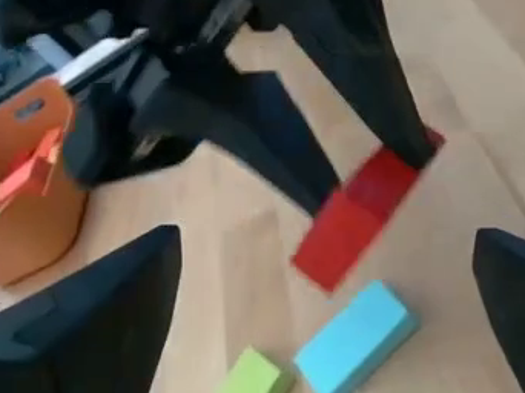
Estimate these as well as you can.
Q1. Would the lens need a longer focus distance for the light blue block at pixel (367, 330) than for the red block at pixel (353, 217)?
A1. yes

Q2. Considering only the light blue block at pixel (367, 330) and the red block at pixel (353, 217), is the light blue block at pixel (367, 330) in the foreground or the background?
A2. the background

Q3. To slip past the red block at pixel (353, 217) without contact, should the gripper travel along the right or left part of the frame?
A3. left

